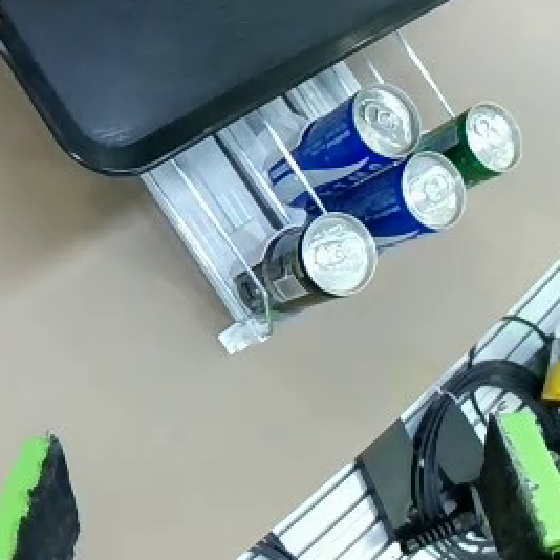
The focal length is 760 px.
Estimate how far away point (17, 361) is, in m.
0.500
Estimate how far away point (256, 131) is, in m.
0.596
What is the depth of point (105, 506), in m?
0.500
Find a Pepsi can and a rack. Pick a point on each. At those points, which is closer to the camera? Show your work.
Pepsi can: pixel (414, 198), depth: about 47.0 cm
Rack: pixel (212, 191), depth: about 57.2 cm
Depths: 47.0 < 57.2
Answer: Pepsi can
